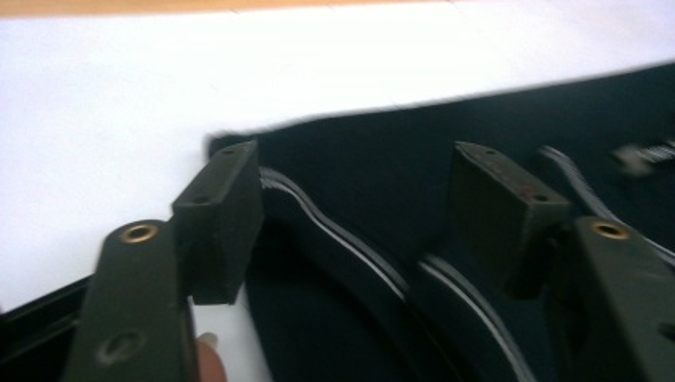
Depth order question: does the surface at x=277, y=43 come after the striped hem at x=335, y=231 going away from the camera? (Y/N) Y
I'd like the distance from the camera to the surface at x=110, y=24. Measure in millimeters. 229 millimeters
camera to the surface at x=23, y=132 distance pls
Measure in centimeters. 17.2 centimeters
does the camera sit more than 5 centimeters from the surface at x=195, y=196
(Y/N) Y
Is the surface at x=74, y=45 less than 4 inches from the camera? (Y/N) N
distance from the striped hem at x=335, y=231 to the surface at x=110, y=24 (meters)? 0.210 meters
